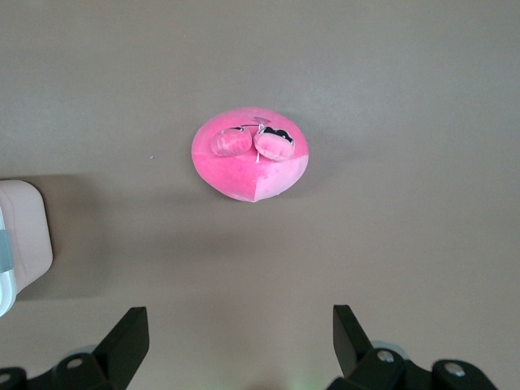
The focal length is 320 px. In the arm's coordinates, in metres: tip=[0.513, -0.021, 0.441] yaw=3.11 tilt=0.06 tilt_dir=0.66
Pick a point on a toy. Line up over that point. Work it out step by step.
Toy: at (249, 152)
Spot straight below the gripper: (263, 199)
Offset right in the picture ≈ -0.016 m
Offset up in the picture ≈ 0.077 m
Picture right, in the arm's axes = (cos(yaw), sin(yaw)) = (cos(3.11), sin(3.11)) = (-1.000, 0.032)
Picture up, in the arm's axes = (-sin(yaw), cos(yaw)) = (-0.032, -1.000)
Move = offset right × picture right + offset up × picture up = -0.016 × (-1.000, 0.032) + 0.077 × (-0.032, -1.000) = (0.014, -0.078) m
New position = tip + move = (0.513, -0.021) + (0.014, -0.078) = (0.527, -0.099) m
Length of the move = √(0.014² + (-0.078)²) = 0.079 m
Lined up before moving (within 0.02 m)? 0.079 ≥ 0.02, so no
